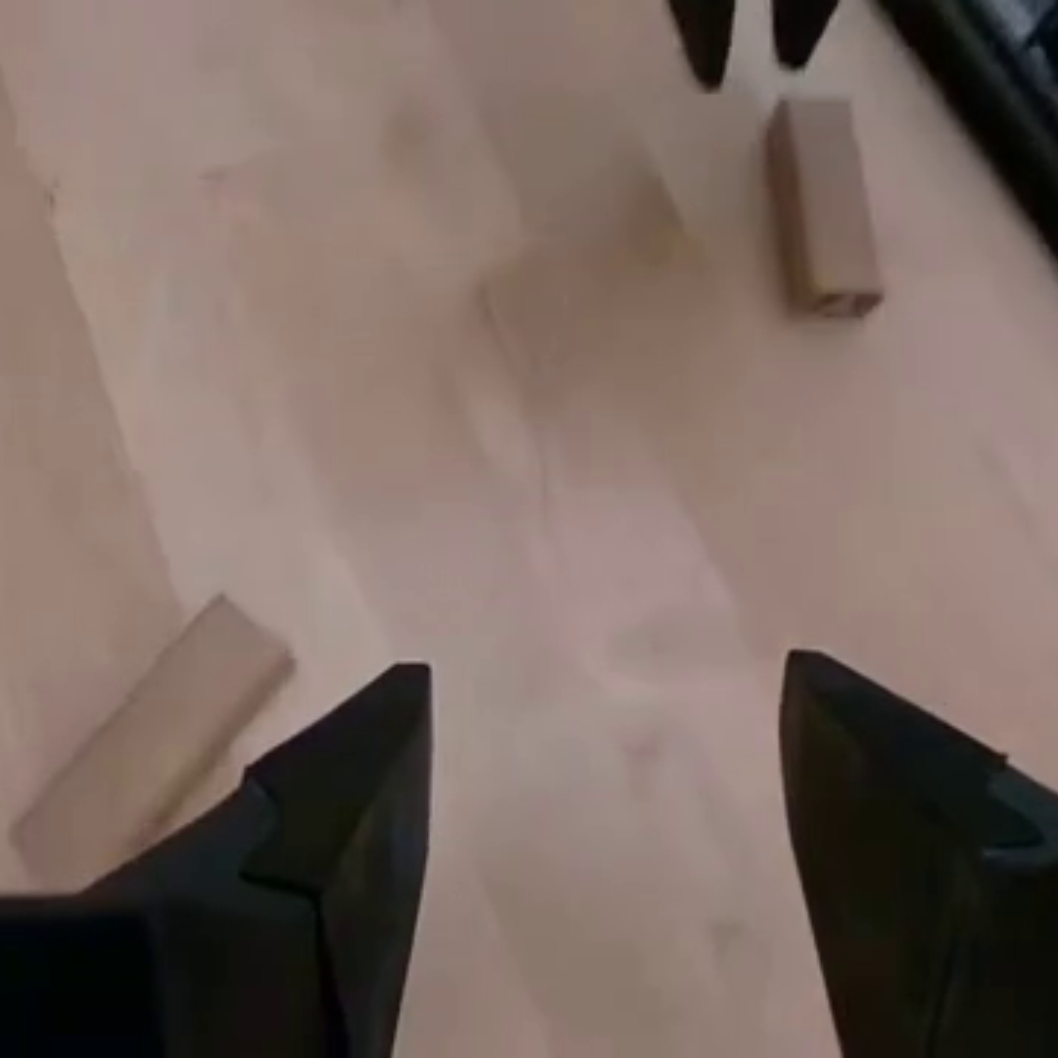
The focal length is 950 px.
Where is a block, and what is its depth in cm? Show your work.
Position in the image: (815, 171)
Edge pixels: (777, 215), (864, 200)
Size in the image = √((864 − 777)² + (215 − 200)²) = 88 px
Real size ≈ 2.7 cm
Distance from the camera = focal length × real size ÷ size in the image = 950 × 2.7 ÷ 88 = 29.1 cm
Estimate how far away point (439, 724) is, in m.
0.251
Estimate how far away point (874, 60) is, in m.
0.339
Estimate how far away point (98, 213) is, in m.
0.295
